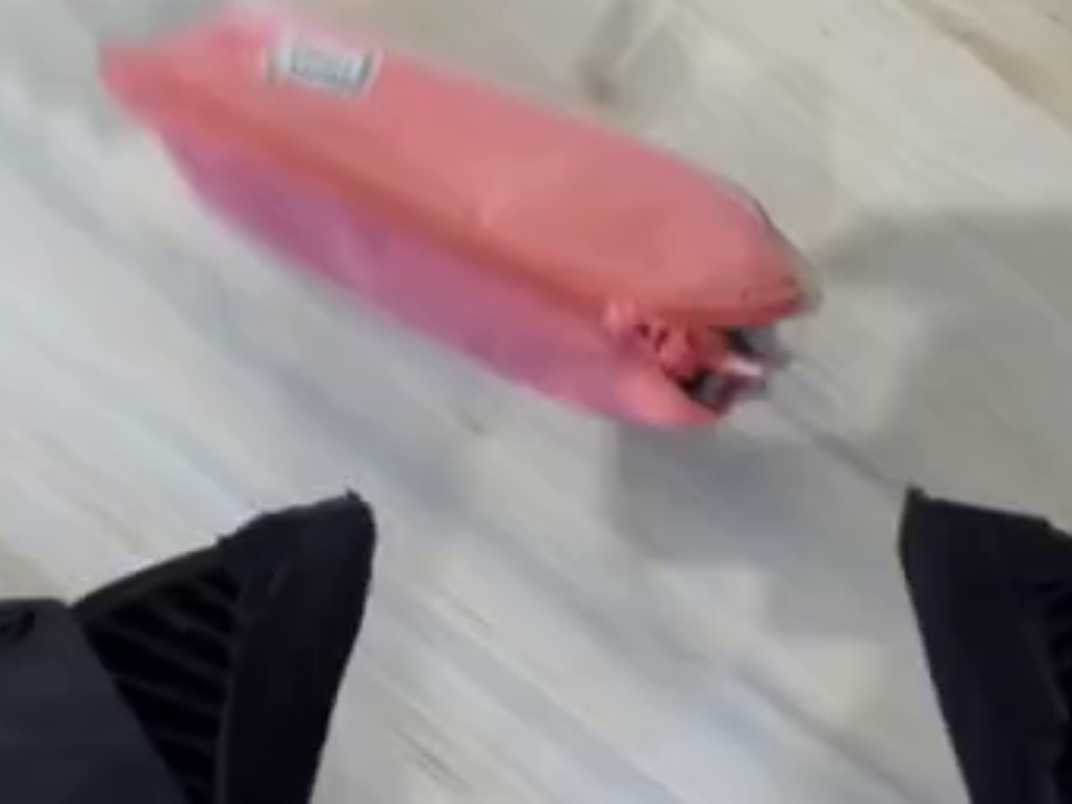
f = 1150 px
the bag at pixel <534, 238> estimated length - 23.4 centimeters.
the bag at pixel <534, 238> - width - 8.0 centimeters.
the bag at pixel <534, 238> depth from viewpoint - 33.8 centimeters.
